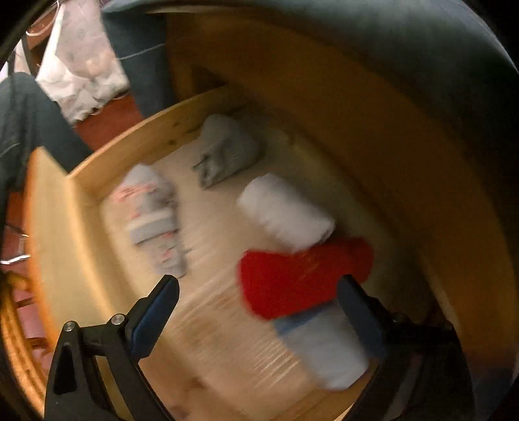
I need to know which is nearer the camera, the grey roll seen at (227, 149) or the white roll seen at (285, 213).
The white roll.

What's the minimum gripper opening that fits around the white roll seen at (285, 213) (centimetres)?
5.0 cm.

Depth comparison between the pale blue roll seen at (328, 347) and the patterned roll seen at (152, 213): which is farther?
The patterned roll.

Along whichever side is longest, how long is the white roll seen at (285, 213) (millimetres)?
89 mm.

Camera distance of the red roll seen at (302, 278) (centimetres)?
16.3 cm.

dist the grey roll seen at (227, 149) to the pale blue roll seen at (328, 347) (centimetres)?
23.4 cm.

